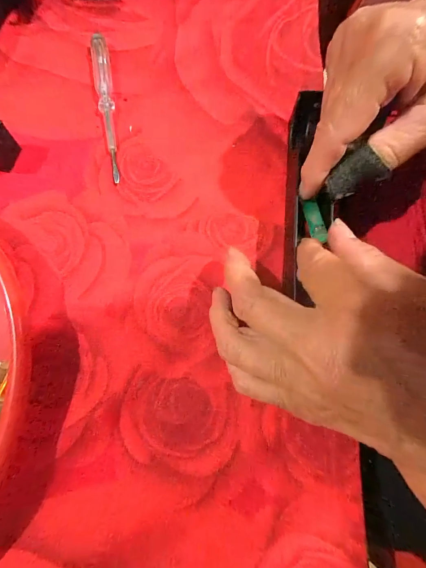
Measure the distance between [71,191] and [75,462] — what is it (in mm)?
184

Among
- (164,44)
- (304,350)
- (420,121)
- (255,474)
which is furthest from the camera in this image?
(164,44)

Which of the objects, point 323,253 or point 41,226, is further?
point 41,226

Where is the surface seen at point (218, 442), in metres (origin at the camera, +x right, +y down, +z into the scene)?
(0.001, 0.096, 0.180)

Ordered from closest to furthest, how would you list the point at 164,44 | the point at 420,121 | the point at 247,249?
1. the point at 420,121
2. the point at 247,249
3. the point at 164,44

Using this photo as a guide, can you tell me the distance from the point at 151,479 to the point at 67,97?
0.29 meters

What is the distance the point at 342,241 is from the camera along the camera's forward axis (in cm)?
16.6

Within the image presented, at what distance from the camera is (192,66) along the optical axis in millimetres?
234

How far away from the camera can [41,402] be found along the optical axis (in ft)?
0.55

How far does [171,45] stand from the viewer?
0.771 ft

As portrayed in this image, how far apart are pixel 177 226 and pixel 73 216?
0.255ft

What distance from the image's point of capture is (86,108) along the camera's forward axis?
217 mm

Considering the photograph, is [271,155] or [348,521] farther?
[271,155]

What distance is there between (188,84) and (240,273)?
0.18 metres

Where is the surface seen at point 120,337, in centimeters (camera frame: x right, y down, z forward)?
(-6.3, 3.5, 18.4)

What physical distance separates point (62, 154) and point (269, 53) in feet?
0.66

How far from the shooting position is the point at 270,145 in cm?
22.7

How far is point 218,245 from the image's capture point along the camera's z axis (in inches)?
8.15

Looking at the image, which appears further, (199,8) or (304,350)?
(199,8)

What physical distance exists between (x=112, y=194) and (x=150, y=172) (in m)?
0.04

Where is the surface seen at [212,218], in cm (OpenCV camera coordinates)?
(-0.2, -4.9, 21.0)

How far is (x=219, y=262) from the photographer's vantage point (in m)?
0.20

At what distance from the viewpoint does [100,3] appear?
24.0 centimetres
